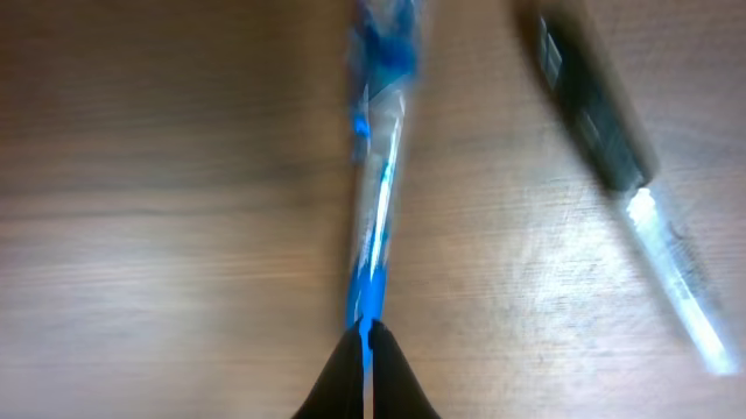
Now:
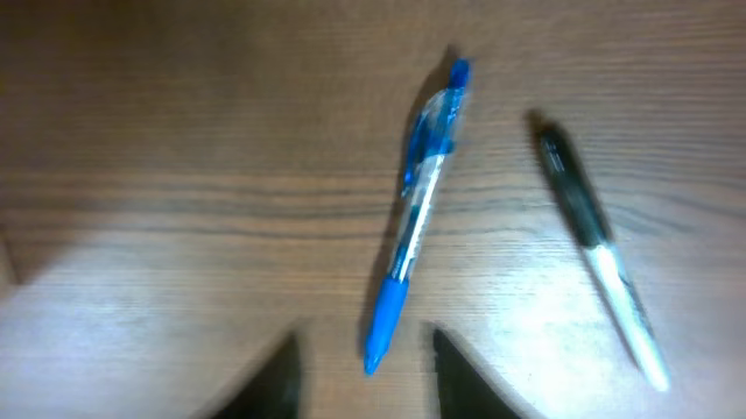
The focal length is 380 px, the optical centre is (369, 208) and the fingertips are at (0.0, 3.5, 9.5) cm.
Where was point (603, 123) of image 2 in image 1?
out of view
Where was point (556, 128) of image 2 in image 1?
[560, 6]
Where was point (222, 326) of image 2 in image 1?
[154, 326]
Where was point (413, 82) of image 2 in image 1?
out of view
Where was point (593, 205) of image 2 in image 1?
[624, 127]
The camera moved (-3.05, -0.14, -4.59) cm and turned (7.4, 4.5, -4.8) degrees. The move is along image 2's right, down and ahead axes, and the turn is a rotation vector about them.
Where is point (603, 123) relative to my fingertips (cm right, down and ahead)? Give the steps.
In image 1: out of view, so can't triangulate
Depth by eye ≈ 14.5 cm
Right of the camera = (x - centre x) · depth / focal length = (603 - 369) · 14.5 / 380 = 8.9 cm
Down from the camera = (y - centre y) · depth / focal length = (123 - 208) · 14.5 / 380 = -3.2 cm
Offset = (right, down, depth) - fingertips = (8.9, -3.2, 14.5) - (0.0, 3.5, 9.5) = (8.9, -6.7, 5.0) cm
Is that point where the fingertips would close? no
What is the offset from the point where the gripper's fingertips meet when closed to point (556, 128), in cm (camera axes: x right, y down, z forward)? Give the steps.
In image 1: (560, 6)
Lens distortion: small
Corrected for the turn = (560, 6) rotated by (-7.4, -4.5, 4.8) degrees = (528, 85)
Shift in y = 85 - 128 = -43 px
Pixels from centre = 85 - 208 = -123 px
Depth = (focal length · move down - pixels from centre · move ahead) / shift = (380 · (-0.14) - (-123) · (-4.59)) / (-43) = (-53.2 - 564.57) / (-43) = -617.77 / (-43) = 14.4 cm
Right of the camera = (x - centre x) · depth / focal length = (556 - 369) · 14.4 / 380 = 7.1 cm
Down from the camera = (y - centre y) · depth / focal length = (128 - 208) · 14.4 / 380 = -3.0 cm
Offset = (right, down, depth) - fingertips = (7.1, -3.0, 14.4) - (0.0, 3.5, 9.5) = (7.1, -6.5, 4.9) cm
Is that point where the fingertips would close? no
